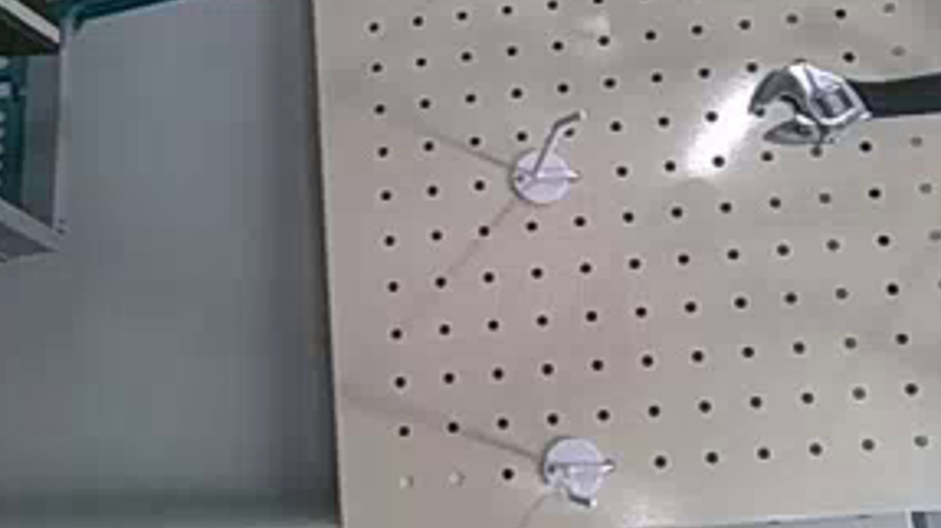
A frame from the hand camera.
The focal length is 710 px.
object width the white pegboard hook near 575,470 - 35 mm
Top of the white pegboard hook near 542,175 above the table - 60 mm
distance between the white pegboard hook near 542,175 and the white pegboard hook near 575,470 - 176 mm
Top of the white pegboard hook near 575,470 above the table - 35 mm
